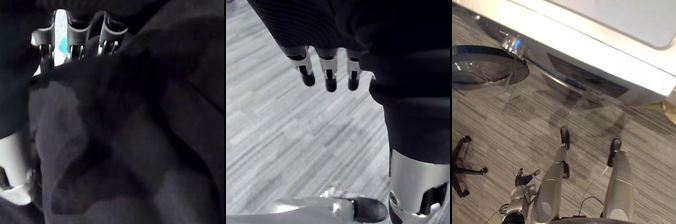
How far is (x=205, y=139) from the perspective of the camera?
106 millimetres

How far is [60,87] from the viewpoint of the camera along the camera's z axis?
0.351 feet

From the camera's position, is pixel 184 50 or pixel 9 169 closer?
pixel 9 169

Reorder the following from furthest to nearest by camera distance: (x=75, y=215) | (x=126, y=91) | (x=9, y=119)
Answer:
(x=126, y=91)
(x=75, y=215)
(x=9, y=119)

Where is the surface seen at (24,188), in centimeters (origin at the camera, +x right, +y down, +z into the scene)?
(-3.8, 3.4, 7.5)

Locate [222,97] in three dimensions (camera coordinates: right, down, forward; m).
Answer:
(0.060, -0.008, 0.115)

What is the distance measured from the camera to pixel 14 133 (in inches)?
2.30

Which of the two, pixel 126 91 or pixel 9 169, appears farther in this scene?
pixel 126 91

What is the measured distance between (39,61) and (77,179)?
0.191 feet

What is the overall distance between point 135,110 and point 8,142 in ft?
0.225

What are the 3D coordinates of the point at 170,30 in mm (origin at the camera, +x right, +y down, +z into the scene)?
(39, -55, 132)

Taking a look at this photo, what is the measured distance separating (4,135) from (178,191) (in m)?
0.077

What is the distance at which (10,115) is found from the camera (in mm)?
55

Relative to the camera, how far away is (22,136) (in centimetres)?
6.2

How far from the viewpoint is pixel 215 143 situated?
106mm

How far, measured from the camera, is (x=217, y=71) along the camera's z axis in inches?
4.76

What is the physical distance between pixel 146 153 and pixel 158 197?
20 millimetres

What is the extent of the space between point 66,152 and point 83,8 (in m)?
0.065

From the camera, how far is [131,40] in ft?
0.421

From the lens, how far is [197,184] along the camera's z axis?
92mm

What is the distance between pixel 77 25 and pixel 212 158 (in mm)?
103

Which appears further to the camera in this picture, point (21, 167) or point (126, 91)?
point (126, 91)

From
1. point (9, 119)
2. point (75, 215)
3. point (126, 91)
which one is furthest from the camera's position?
point (126, 91)
